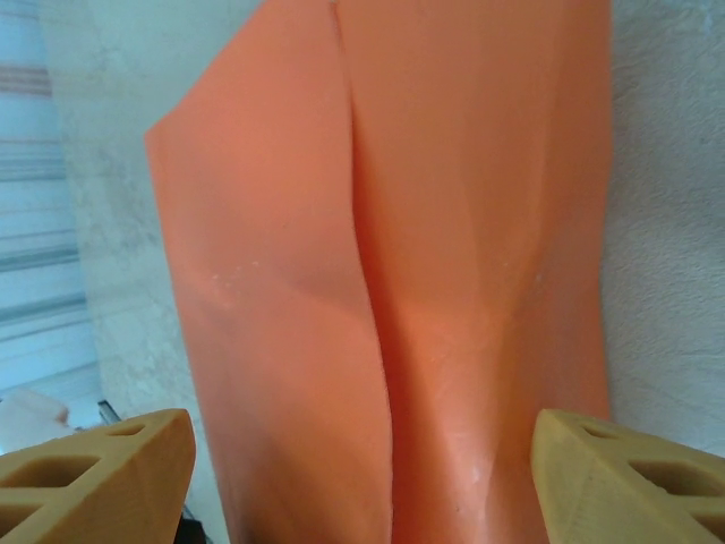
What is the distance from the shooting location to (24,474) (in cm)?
6.9

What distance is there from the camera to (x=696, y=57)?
0.108 metres

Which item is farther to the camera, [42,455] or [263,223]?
[263,223]

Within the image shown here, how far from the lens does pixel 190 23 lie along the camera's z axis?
273 millimetres

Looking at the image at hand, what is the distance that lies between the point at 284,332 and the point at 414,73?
0.259ft

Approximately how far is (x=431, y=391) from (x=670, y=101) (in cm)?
9.6

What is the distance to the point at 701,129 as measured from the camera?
110 mm

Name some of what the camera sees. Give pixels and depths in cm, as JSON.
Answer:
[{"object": "creased paper", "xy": [453, 227], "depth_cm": 9.5}]

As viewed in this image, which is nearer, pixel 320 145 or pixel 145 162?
pixel 320 145

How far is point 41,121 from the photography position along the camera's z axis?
55.6 cm

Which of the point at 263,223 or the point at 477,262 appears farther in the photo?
the point at 263,223

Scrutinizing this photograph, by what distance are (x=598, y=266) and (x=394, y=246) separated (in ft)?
0.227

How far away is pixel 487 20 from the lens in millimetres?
90

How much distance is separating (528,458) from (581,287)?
0.161ft

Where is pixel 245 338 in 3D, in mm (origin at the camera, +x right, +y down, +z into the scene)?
(-38, 23, 147)

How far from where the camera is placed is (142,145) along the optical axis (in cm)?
36.6

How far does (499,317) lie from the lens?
0.095 meters

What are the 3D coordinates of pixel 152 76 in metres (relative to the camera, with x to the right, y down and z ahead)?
(-0.153, -0.142, 0.327)
